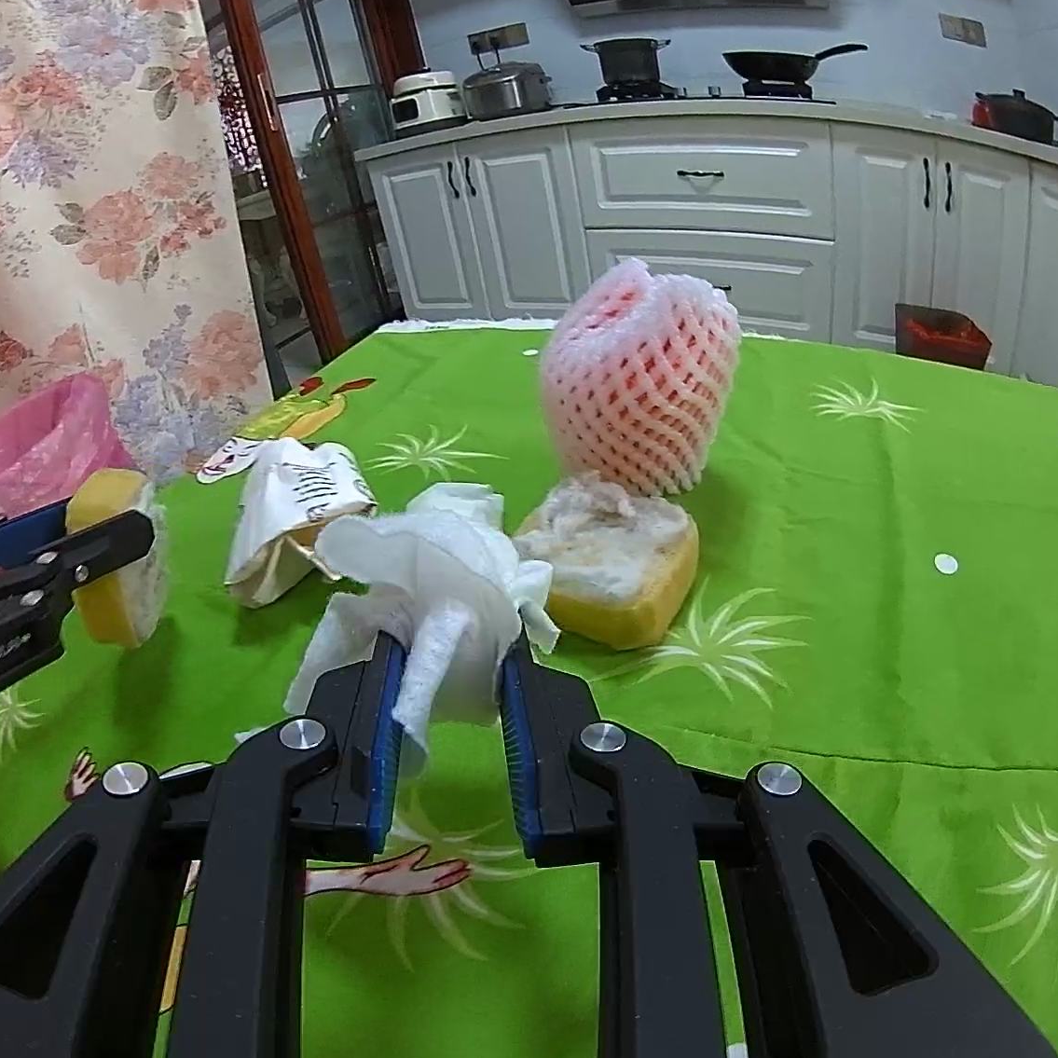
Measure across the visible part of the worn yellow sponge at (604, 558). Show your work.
Physical size ≈ 5.3 cm
Edge pixels: (576, 632), (629, 494)
Apparent size = √((629 - 576)² + (632 - 494)²) = 148 px
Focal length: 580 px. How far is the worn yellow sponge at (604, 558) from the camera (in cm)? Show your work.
Depth = focal length × physical size / apparent size = 580 × 5.3 / 148 = 20.8 cm
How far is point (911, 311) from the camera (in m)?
1.056
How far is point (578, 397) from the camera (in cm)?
21.2
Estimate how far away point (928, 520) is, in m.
0.189
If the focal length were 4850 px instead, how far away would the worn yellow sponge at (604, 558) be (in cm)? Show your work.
Depth = focal length × physical size / apparent size = 4850 × 5.3 / 148 = 173.7 cm
